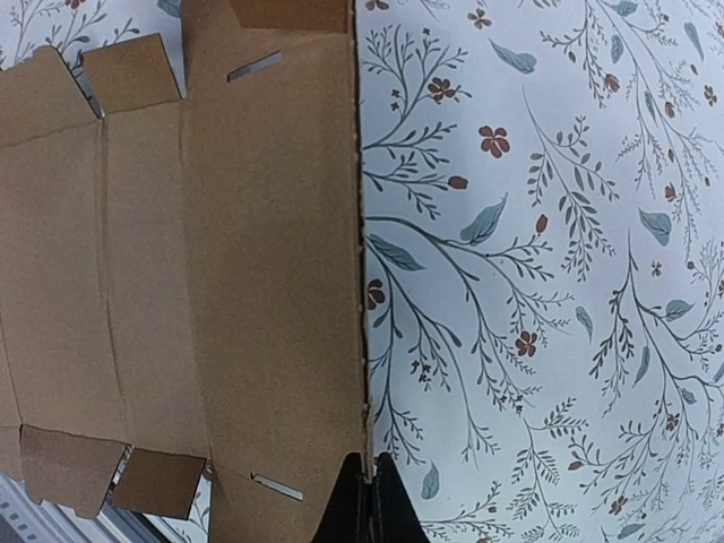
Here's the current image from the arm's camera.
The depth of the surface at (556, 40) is 17.1 cm.
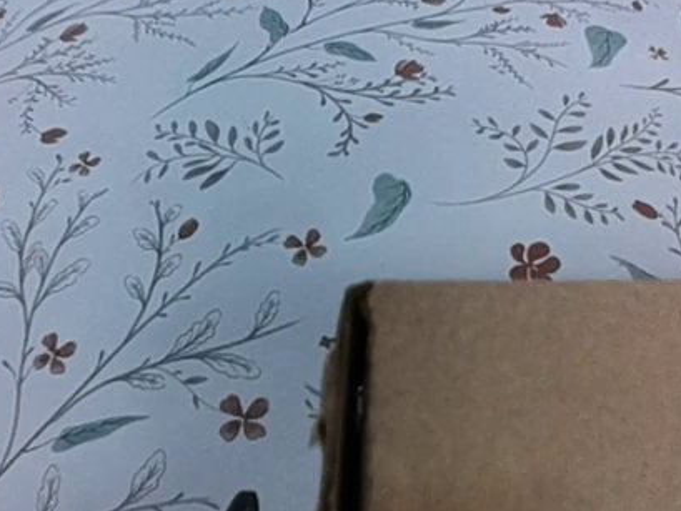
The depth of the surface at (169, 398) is 14.6 cm.
